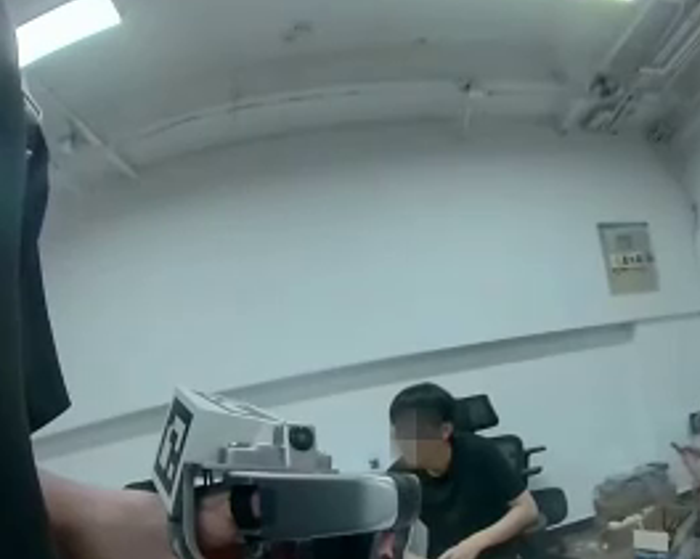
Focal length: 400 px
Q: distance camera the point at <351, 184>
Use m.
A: Maybe 2.951 m.
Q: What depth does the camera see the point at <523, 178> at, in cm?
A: Somewhere near 279.0 cm.
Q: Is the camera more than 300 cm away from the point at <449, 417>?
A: No.
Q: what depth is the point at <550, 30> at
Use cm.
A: About 231.0 cm.
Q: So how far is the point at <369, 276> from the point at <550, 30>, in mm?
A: Roughly 1940 mm in a straight line.
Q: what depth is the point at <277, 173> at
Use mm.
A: The depth is 3061 mm.
